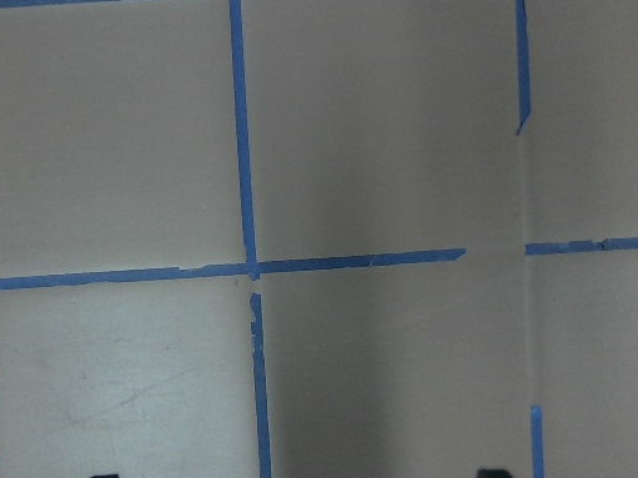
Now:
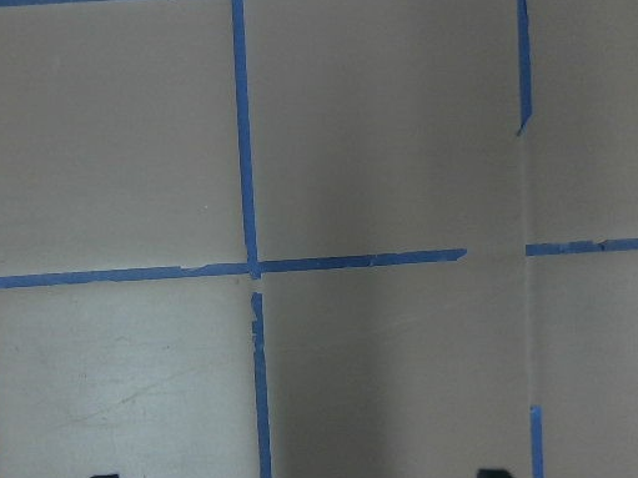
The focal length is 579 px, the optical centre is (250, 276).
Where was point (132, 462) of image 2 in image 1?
[132, 463]
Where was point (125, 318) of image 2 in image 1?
[124, 320]
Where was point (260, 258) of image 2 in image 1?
[259, 259]
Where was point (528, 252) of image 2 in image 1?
[528, 252]
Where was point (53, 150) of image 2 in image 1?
[51, 151]
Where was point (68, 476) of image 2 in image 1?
[67, 477]
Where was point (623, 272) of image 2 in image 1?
[623, 272]
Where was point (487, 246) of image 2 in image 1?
[486, 246]
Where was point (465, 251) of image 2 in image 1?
[464, 251]
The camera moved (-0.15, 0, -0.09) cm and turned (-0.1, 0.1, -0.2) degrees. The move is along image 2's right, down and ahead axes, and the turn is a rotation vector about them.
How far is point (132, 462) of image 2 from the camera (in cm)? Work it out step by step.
Match in image 1: (132, 463)
Lens distortion: small
With the camera's turn undone = (132, 463) rotated by (0.1, -0.1, 0.2) degrees = (130, 462)
Shift in x = 130 - 132 = -2 px, too small to triangulate
Depth ~ 51.2 cm
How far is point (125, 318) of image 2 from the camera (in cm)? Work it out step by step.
Match in image 1: (124, 320)
Lens distortion: small
With the camera's turn undone = (124, 320) rotated by (0.1, -0.1, 0.2) degrees = (123, 319)
Shift in x = 123 - 125 = -2 px, too small to triangulate
Depth ~ 50.7 cm
